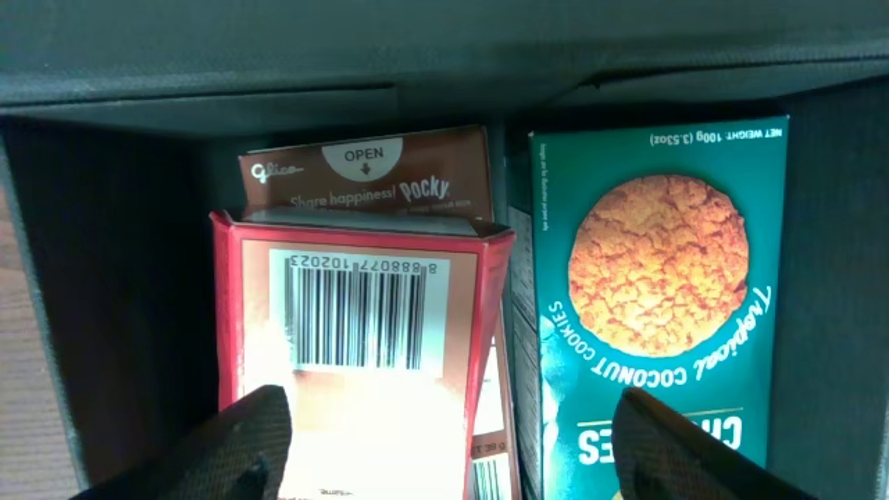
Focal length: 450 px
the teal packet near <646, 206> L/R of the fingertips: right
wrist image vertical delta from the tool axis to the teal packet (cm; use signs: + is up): 2.7
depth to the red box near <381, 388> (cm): 10.2
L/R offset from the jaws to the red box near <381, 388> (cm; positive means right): -1.4
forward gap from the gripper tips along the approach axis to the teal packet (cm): 5.0
